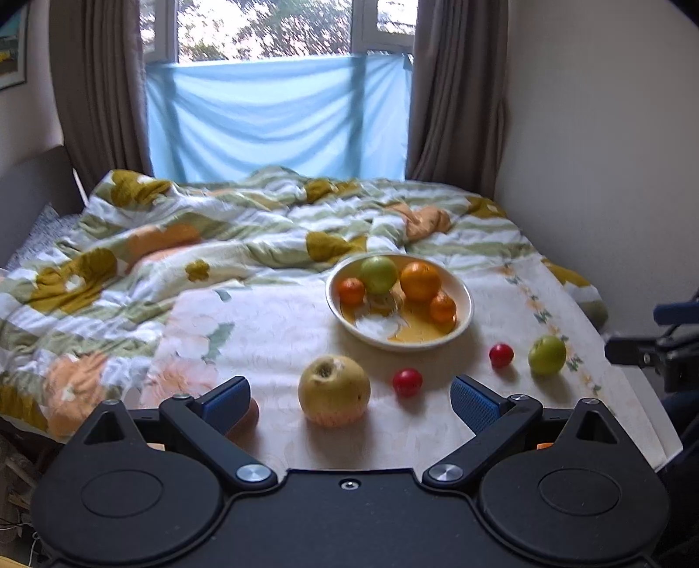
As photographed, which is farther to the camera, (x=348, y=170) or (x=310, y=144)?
(x=348, y=170)

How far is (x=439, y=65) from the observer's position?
107.5cm

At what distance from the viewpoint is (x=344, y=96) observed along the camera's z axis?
50.91 inches

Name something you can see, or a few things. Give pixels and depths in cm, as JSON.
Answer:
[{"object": "large yellow pear", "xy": [334, 390], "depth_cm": 27.8}]

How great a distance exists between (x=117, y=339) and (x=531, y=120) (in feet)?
5.088

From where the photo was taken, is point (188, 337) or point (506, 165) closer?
point (188, 337)

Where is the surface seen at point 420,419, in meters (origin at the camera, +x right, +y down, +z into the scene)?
(0.072, 0.116, 0.313)

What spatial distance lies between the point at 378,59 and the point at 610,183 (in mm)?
1120

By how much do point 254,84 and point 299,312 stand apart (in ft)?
4.337

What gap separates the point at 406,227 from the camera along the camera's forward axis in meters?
0.953

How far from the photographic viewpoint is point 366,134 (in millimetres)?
1430

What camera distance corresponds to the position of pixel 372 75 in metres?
1.238

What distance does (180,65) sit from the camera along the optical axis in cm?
104.1

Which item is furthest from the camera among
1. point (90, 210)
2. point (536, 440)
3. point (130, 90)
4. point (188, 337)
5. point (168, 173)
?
point (168, 173)

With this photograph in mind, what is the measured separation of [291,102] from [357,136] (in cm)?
36.2

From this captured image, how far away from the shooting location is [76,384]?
49.8 cm

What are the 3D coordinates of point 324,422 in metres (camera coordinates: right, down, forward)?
(-0.023, 0.107, 0.284)

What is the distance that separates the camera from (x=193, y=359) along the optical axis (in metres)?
0.357
